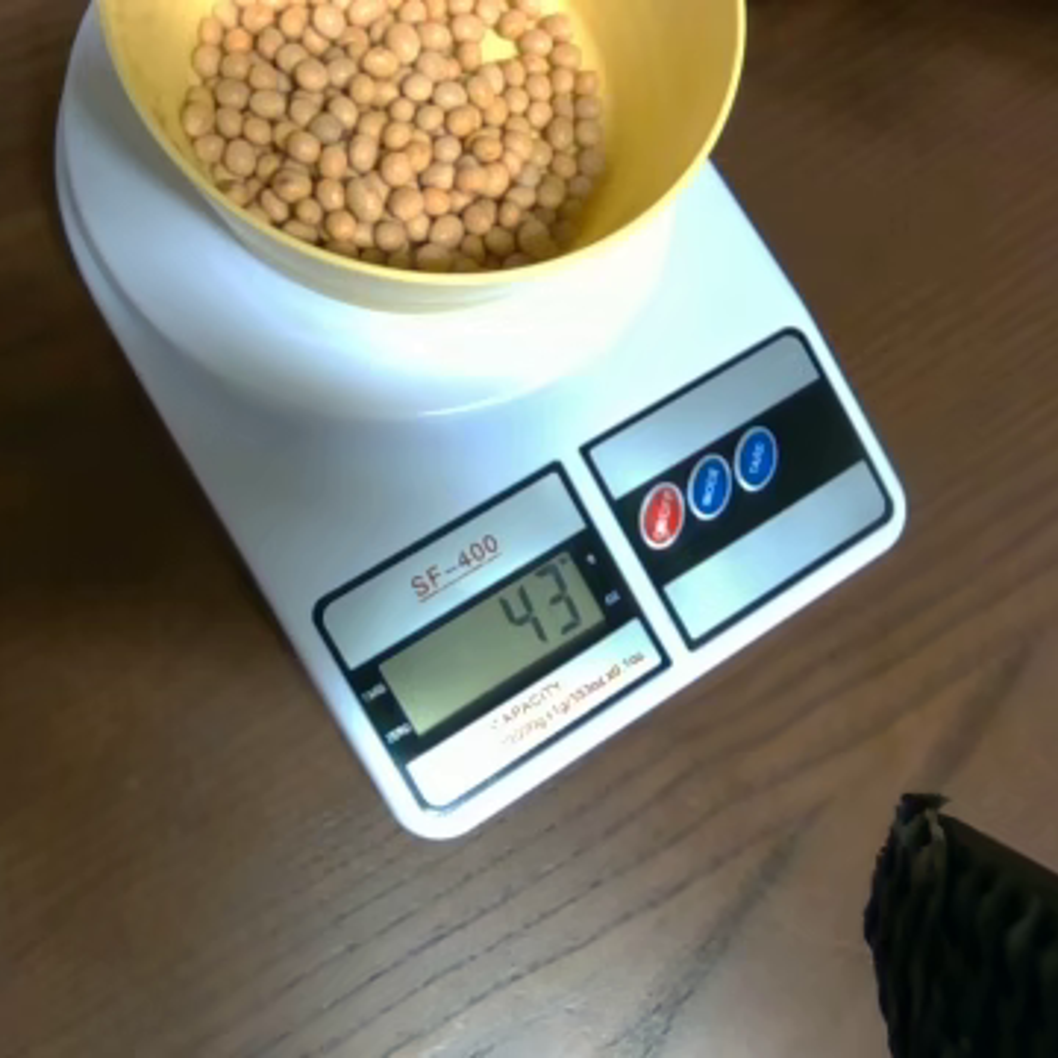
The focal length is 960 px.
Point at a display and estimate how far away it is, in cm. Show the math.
Pixel: (506, 633)
Edges: (399, 701), (585, 583)
Apparent span = √((585 - 399)² + (701 - 583)²) = 220 px
Physical span ≈ 5.1 cm
Distance = focal length × physical span / apparent span = 960 × 5.1 / 220 = 22.3 cm
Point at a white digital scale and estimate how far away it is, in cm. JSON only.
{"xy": [530, 527], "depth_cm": 22.1}
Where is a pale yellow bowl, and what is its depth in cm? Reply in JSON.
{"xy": [674, 119], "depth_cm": 19.0}
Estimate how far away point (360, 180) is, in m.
0.19
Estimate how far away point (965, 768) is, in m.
0.25
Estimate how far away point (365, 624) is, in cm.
21.2
